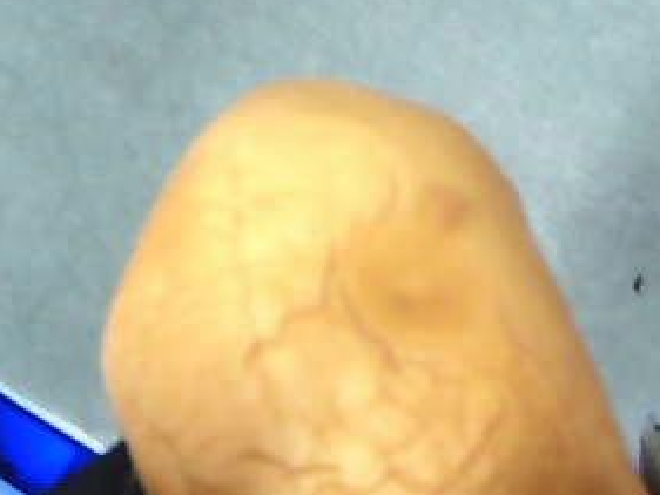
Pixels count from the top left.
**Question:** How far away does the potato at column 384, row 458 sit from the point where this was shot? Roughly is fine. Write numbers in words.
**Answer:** Nine centimetres

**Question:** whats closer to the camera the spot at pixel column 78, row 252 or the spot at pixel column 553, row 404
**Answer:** The spot at pixel column 553, row 404

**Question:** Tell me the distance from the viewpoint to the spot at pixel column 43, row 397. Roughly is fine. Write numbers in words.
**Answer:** Thirty-four centimetres

